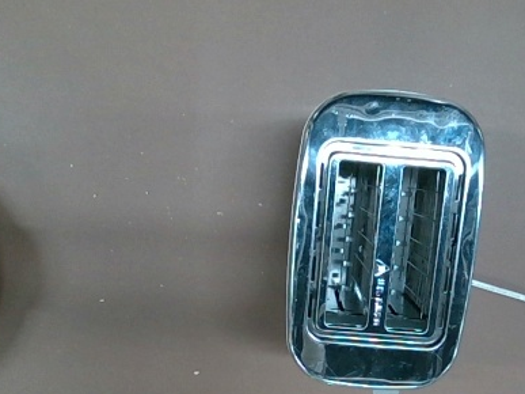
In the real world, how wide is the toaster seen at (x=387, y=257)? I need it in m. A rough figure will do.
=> About 0.16 metres.
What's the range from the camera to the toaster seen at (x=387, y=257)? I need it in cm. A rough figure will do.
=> The camera is 43 centimetres from the toaster seen at (x=387, y=257).
